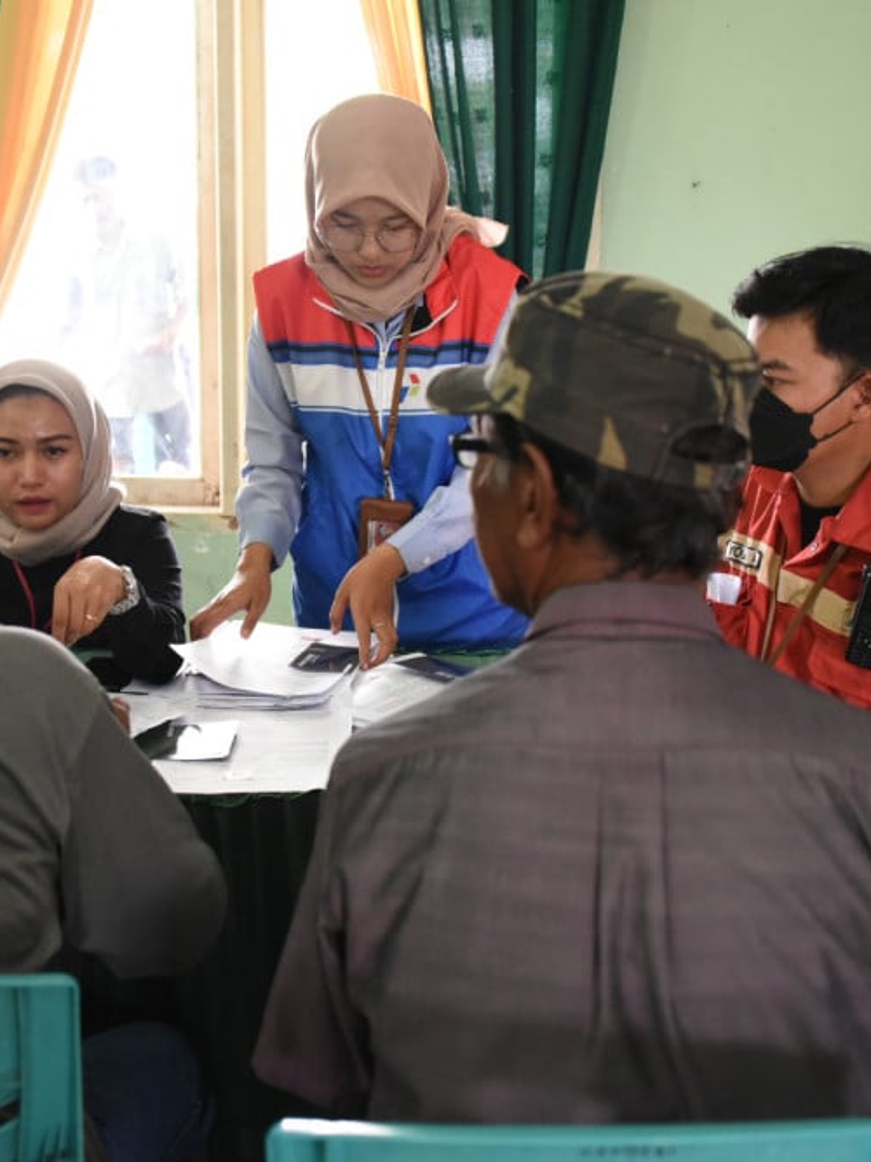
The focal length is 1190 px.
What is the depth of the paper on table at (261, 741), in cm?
161.1
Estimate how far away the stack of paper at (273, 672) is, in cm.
197.3
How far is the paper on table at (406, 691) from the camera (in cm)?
183.6
